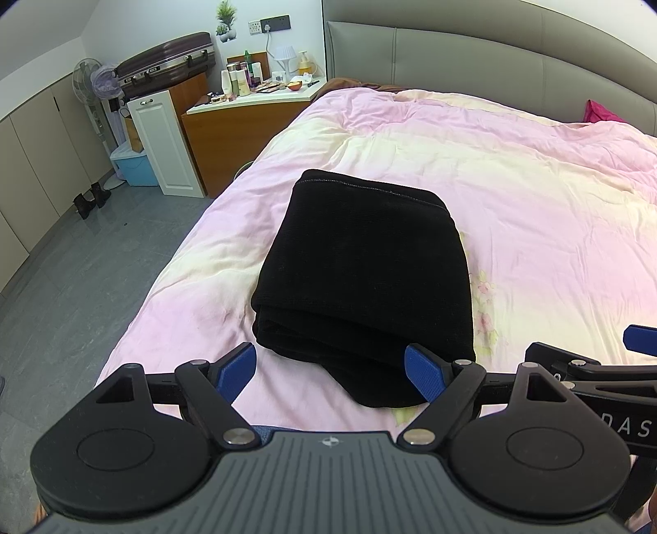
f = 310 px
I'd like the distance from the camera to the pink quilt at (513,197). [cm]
53.5
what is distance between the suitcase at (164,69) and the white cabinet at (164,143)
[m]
0.449
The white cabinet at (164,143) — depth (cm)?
144.5
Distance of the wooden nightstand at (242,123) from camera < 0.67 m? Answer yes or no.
No
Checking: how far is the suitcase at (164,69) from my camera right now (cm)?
112.5
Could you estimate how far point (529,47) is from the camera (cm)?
75.5
